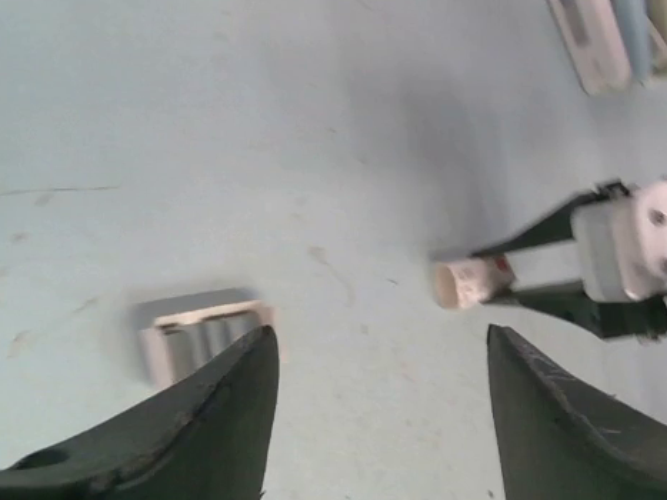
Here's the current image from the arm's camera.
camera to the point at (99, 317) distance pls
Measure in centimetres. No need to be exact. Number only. 27
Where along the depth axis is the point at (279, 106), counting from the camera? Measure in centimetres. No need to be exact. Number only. 35
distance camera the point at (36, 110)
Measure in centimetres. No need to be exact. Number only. 27
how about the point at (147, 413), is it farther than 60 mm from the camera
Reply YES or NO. YES.
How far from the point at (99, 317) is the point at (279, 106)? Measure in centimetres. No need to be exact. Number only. 15
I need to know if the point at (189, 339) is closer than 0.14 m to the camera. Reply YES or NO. NO.
